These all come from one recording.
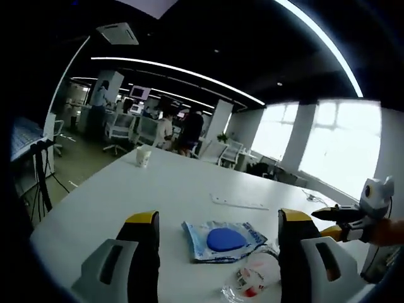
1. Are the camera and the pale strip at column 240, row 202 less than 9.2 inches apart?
No.
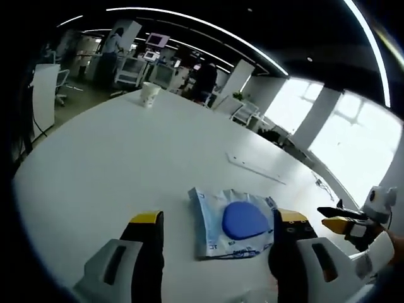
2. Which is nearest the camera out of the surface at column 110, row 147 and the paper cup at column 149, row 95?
The surface at column 110, row 147.
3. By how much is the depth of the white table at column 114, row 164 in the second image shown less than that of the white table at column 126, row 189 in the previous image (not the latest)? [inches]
6.6 inches.
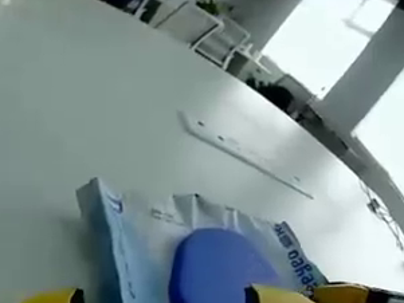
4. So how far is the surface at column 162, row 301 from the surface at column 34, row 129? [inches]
Around 5.8 inches.
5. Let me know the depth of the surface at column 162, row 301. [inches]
Around 5.2 inches.
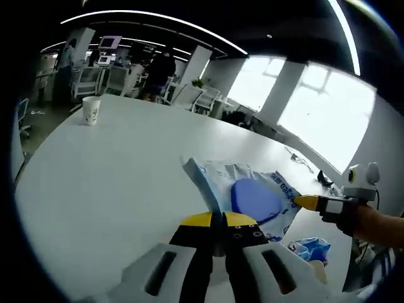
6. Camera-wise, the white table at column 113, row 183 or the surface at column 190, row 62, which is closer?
The white table at column 113, row 183.
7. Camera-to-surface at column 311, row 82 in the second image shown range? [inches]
Around 104.1 inches.
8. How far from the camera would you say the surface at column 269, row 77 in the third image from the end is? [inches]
Around 175.3 inches.
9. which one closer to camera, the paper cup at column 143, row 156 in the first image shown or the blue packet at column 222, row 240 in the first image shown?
The blue packet.
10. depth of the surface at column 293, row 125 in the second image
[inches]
Around 118.7 inches.
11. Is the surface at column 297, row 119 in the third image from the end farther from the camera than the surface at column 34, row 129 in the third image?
Yes.
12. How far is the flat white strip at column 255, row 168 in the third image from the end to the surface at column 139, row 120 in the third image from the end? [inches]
Around 16.0 inches.
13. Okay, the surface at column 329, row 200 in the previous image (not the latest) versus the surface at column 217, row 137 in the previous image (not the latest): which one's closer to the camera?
The surface at column 217, row 137 in the previous image (not the latest).
